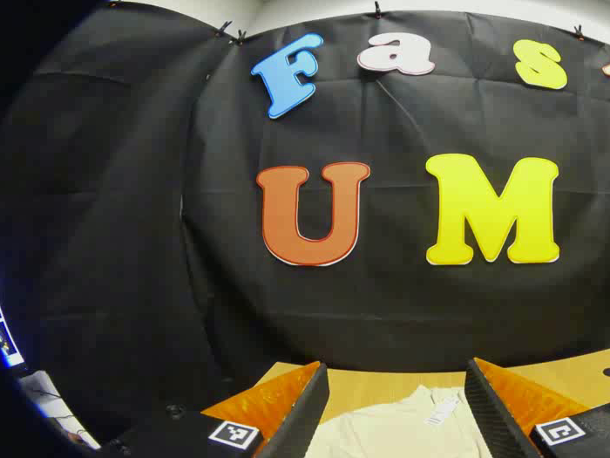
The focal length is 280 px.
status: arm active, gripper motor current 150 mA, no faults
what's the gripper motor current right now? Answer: The gripper motor current is 150 mA.
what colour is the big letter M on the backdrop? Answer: The letter M is yellow.
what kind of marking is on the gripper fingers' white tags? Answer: black and white square fiducial markers
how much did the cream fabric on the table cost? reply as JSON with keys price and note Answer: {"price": null, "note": "can't tell the price from a photo"}
What depth would a depth sensor at the camera report for pixel (367, 172), in centimeters? Answer: 67.1 centimetres
What's the camera depth reading for the light wooden bench at (586, 369), in centimeters? Answer: 33.3 centimetres
